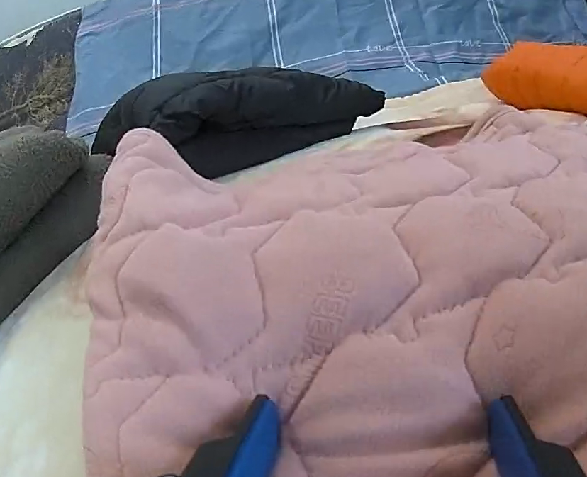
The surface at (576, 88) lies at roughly 0.414 meters from the camera.
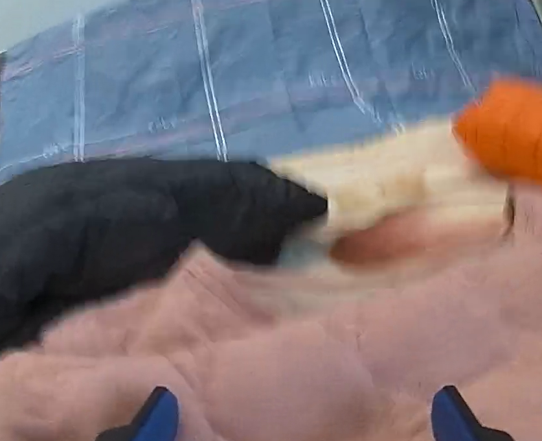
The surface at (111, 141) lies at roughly 0.818 meters from the camera.
